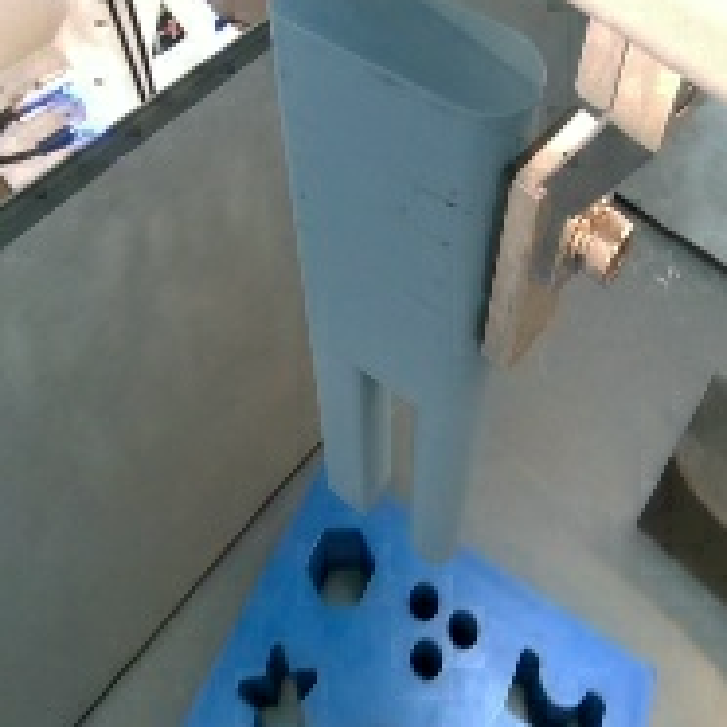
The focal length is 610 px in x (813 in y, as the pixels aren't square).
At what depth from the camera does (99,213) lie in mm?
397

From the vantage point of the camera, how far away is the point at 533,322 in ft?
0.434

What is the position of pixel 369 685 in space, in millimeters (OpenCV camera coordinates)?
(4, 139, 352)

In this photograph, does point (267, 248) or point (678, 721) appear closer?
point (678, 721)

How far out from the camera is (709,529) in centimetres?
39.2

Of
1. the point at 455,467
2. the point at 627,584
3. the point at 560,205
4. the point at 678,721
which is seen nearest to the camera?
the point at 560,205

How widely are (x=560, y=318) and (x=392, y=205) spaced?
43.9cm

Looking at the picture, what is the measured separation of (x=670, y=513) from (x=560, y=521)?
7.4 centimetres

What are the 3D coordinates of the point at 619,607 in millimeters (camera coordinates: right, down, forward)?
(177, 126, 416)

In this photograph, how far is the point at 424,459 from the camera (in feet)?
0.623

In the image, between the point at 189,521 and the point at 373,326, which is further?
the point at 189,521

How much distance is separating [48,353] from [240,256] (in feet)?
0.442

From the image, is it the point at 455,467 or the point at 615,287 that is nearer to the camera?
the point at 455,467

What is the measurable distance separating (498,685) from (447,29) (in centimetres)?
30.4

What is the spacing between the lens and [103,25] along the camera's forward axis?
0.532 m

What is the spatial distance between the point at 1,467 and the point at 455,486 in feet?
0.993

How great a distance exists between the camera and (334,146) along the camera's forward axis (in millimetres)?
132

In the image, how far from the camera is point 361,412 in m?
0.195

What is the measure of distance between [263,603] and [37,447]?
0.157 metres

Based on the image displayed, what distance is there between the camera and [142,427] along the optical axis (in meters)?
0.412

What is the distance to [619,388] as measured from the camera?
0.499 metres

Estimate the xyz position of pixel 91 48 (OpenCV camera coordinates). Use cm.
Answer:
(-24.6, -21.4, 55.6)

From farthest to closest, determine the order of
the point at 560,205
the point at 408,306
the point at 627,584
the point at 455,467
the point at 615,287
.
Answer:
the point at 615,287
the point at 627,584
the point at 455,467
the point at 408,306
the point at 560,205
